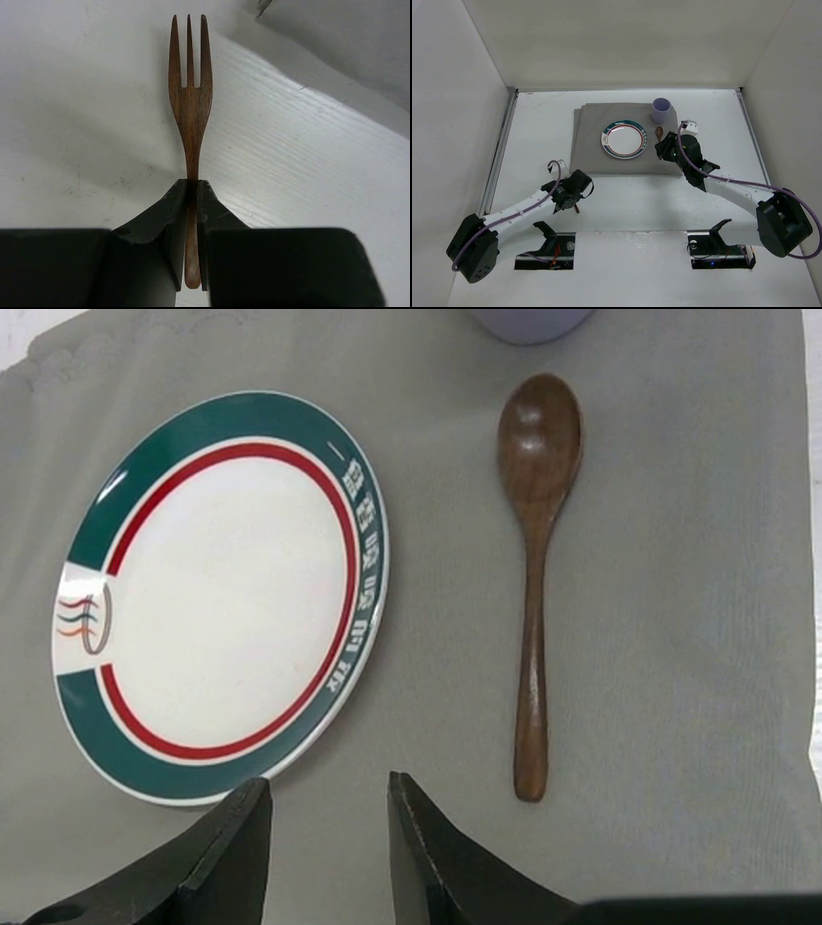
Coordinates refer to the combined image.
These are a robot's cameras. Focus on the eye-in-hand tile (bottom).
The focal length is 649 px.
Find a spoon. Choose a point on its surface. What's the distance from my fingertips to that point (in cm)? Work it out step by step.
Where the fingertips would meet: pixel (328, 789), depth ≈ 14.9 cm
Spoon: pixel (531, 587), depth ≈ 24.3 cm
Ahead = object depth − fingertip depth = 24.3 − 14.9 = 9.4 cm
Right of the fingertips ≈ 7.3 cm
Down from the fingertips ≈ -6.4 cm
Straight-line distance = √(ahead² + right² + down²) = √(9.4² + 7.3² + (-6.4)²) = 13.5 cm
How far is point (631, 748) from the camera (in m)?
0.223
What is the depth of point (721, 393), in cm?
22.7
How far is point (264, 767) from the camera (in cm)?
27.0
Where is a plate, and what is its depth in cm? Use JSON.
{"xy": [226, 603], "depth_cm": 31.7}
